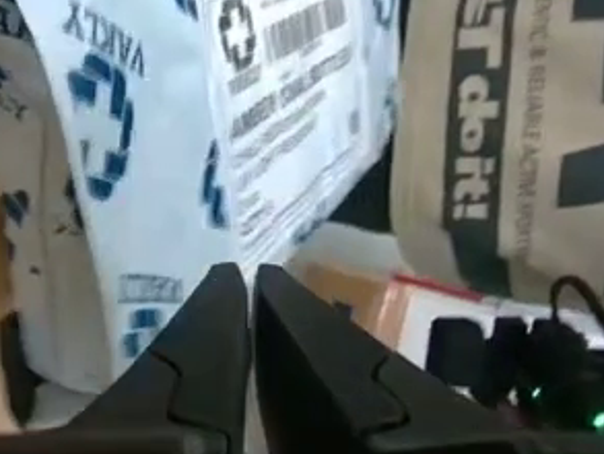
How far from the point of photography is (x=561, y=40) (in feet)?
1.79

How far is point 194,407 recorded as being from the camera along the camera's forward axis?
0.06 meters

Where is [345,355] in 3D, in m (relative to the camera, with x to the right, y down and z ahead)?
(0.004, 0.014, 0.076)

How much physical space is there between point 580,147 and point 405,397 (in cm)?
53.2

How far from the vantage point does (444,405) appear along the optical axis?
6.7cm

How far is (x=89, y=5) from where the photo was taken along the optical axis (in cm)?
12.1

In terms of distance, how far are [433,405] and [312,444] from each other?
0.050 feet

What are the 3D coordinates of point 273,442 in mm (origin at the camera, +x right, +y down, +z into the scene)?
(-4, 28, 91)

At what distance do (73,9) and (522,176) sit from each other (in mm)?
504

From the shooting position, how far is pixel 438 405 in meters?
0.07

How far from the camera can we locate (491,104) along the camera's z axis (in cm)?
57.1

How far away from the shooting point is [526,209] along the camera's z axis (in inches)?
22.78

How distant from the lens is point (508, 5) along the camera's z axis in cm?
55.8

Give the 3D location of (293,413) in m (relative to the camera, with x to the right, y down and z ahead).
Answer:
(-0.001, 0.022, 0.081)

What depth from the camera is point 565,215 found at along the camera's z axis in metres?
0.57
